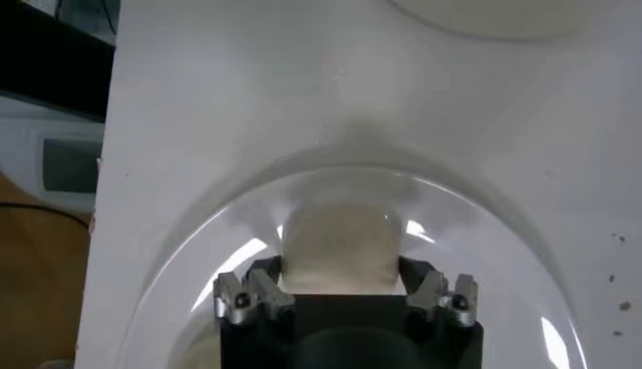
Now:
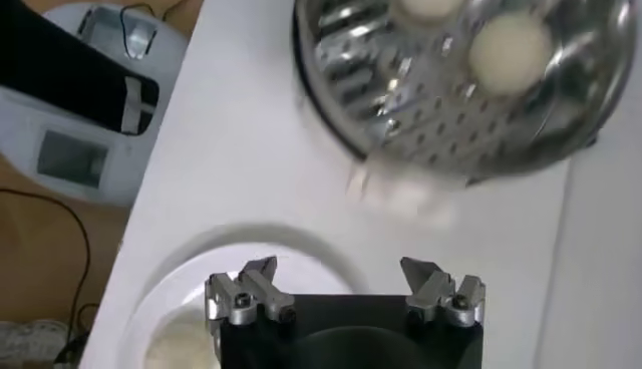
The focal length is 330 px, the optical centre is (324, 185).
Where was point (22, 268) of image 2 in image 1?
[64, 300]
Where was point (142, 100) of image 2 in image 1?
hidden
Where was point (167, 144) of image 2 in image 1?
[135, 50]
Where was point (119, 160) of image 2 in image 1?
hidden
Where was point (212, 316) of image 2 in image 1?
on the gripper
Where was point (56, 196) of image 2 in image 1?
[81, 216]
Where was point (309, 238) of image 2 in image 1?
[403, 156]
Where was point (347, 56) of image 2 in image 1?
out of view
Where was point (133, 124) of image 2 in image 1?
hidden
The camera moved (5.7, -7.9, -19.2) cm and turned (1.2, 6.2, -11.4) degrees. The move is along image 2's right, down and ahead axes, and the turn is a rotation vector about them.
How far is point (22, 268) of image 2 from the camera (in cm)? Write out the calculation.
Match in image 1: (64, 300)
Lens distortion: small
Corrected for the turn = (64, 300) rotated by (-1.2, -6.2, 11.4) degrees = (-23, 257)
Shift in x = -23 - 22 = -45 px
Pixels from centre = -23 - 324 = -347 px
Depth = (focal length * move right - pixels from centre * move ahead) / shift = (330 * 5.7 - (-347) * (-19.2)) / (-45) = (1881 - 6662.4) / (-45) = -4781.4 / (-45) = 106.3 cm
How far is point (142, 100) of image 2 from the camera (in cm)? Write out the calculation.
Match in image 1: hidden, so can't triangulate
Depth by eye: about 91.4 cm
